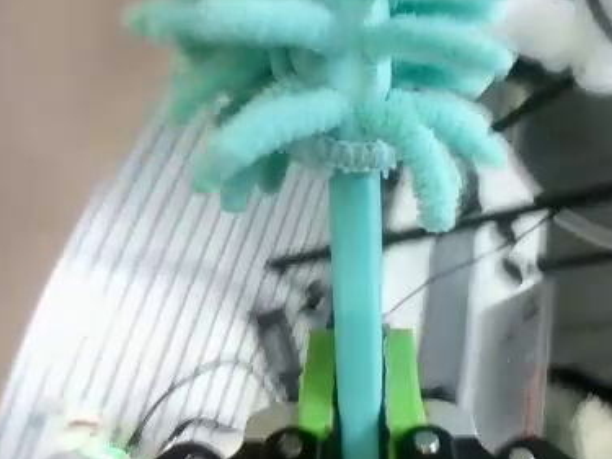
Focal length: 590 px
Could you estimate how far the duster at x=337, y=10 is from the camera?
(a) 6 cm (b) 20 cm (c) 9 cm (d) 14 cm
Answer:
c
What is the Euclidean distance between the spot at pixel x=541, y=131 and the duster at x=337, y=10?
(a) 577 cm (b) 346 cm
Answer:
b
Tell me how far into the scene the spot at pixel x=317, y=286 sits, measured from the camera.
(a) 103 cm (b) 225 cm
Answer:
a
